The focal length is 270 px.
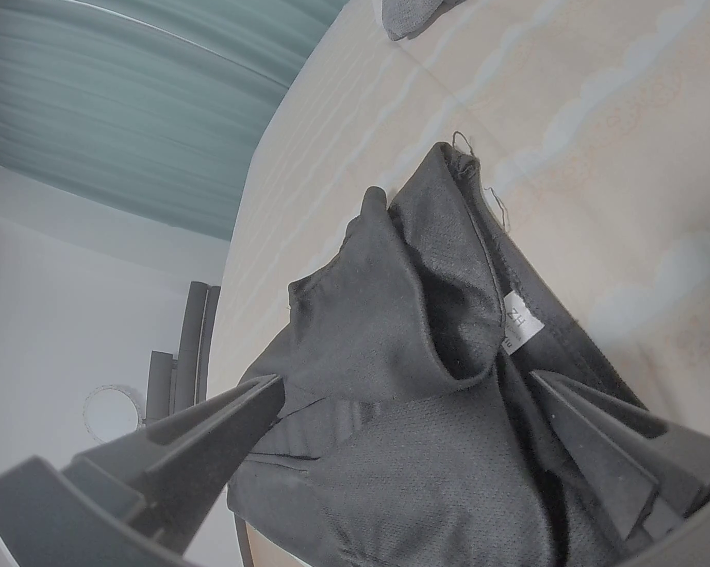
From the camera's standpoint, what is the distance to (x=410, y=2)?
0.17 m

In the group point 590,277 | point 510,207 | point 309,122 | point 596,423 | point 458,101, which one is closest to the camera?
point 596,423

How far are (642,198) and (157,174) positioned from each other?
8.087ft

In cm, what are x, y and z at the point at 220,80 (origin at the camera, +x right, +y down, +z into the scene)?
(-81.3, -110.9, 119.8)

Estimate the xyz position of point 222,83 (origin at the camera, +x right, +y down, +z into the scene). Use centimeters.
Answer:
(-80.8, -110.1, 121.6)

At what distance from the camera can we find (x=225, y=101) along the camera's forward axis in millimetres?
1320

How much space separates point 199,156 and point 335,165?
191.2cm

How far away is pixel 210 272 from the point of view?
237.6cm

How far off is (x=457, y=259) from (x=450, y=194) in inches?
1.30

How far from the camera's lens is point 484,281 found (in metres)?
0.10

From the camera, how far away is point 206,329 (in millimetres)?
2098

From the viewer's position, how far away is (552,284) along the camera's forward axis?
84mm

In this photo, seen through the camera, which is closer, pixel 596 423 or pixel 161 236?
pixel 596 423

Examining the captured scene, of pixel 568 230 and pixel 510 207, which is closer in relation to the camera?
pixel 568 230

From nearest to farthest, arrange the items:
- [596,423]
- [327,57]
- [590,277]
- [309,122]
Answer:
[596,423], [590,277], [309,122], [327,57]

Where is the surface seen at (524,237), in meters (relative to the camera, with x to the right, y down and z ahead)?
(0.070, -0.018, 0.096)

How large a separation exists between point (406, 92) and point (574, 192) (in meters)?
0.18

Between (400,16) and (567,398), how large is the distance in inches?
13.25

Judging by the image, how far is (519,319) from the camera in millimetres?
92

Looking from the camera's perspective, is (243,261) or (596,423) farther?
(243,261)

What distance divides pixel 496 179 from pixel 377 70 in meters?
0.25

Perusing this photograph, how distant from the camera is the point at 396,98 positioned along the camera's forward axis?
0.20m

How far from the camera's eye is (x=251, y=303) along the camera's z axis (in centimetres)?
46.6
